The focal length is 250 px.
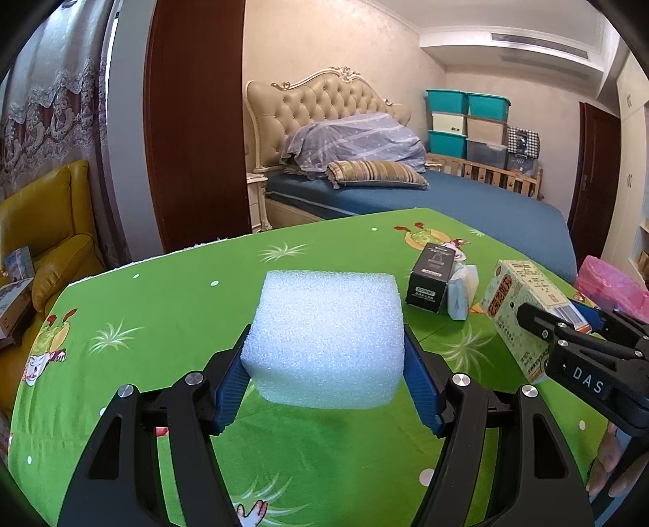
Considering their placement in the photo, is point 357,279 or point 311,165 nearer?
point 357,279

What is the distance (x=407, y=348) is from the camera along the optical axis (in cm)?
9.5

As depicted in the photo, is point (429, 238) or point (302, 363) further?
point (429, 238)

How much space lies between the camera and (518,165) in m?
2.186

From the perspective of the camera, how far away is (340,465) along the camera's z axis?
116 mm

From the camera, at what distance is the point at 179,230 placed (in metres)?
0.575

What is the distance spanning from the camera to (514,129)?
2.003 meters

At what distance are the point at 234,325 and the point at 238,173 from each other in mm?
531

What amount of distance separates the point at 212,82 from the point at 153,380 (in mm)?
659

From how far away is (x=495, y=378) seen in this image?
0.160 metres

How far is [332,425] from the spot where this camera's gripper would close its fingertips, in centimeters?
6.9

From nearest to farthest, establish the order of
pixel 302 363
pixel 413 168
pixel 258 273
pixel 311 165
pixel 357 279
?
pixel 302 363 < pixel 357 279 < pixel 258 273 < pixel 311 165 < pixel 413 168

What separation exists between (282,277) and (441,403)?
87 millimetres

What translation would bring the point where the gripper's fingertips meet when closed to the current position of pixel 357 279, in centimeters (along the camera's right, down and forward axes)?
(1.5, -2.9, -1.3)

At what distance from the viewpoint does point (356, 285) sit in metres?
0.115

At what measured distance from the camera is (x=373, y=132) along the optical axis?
5.478 ft

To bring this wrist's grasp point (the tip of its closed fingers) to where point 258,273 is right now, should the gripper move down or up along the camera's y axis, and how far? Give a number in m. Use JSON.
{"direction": "up", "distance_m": 0.028}

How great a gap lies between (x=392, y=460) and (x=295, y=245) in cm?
31.1

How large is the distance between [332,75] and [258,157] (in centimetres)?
106.4

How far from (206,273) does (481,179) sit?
3.359 meters

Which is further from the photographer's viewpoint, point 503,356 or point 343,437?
point 503,356

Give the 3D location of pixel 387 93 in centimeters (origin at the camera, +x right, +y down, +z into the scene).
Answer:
(70.3, -203.2, 233.3)

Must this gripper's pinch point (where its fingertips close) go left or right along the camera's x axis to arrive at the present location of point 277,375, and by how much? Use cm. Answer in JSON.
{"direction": "left", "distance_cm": 1.9}

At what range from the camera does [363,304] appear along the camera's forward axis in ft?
0.351

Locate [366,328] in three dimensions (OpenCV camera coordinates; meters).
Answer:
(0.016, 0.024, 0.099)

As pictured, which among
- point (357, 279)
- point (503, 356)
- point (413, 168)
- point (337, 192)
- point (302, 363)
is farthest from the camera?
point (413, 168)

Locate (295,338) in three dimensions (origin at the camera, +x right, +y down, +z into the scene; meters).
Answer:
(-0.013, 0.028, 0.097)
